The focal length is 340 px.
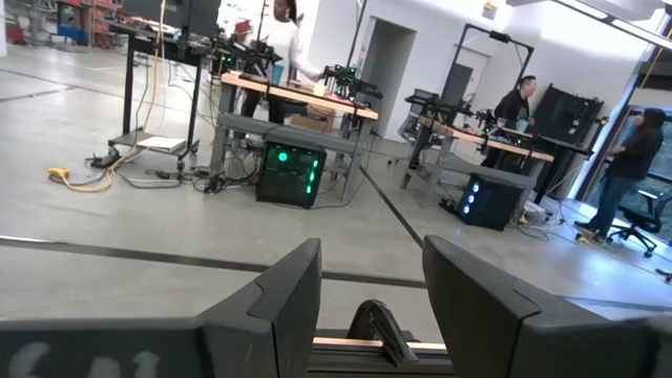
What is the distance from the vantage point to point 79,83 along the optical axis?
4.010 meters

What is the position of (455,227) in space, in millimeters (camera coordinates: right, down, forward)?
(1088, 328, 3197)

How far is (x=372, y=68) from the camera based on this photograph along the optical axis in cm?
526.1

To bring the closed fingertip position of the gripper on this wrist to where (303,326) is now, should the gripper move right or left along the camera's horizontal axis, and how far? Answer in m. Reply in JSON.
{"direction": "left", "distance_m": 0.018}

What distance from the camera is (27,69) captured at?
3.962m

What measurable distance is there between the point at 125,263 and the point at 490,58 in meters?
5.047

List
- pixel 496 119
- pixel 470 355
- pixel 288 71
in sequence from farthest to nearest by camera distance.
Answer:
1. pixel 496 119
2. pixel 288 71
3. pixel 470 355

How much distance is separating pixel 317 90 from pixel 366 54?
2839 millimetres

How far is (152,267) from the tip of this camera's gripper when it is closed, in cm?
180.0

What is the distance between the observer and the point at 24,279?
1.360 m

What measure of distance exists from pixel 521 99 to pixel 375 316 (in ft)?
13.587

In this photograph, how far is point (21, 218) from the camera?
1690mm

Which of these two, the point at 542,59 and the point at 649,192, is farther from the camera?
the point at 542,59

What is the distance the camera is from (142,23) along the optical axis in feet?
8.078

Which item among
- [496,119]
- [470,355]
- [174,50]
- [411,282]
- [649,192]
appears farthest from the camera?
[649,192]

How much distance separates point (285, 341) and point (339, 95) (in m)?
2.770

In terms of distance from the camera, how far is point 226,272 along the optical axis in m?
1.736

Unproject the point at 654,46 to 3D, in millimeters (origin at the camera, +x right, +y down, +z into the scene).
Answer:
(4063, -1879, 4353)

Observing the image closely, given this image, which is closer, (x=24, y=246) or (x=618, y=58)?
(x=24, y=246)

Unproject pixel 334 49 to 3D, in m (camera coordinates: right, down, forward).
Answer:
(-0.067, -1.885, 4.486)

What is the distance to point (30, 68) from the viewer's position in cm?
403.0

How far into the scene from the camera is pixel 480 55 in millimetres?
4763

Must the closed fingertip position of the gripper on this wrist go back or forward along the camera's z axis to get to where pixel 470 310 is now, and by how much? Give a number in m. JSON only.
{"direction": "back", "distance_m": 0.035}

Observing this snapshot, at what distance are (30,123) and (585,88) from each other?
6320 millimetres

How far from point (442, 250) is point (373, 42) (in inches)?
219.59

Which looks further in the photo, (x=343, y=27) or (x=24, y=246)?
(x=343, y=27)

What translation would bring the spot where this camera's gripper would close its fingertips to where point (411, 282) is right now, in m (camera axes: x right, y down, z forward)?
(0.429, 0.536, 1.975)
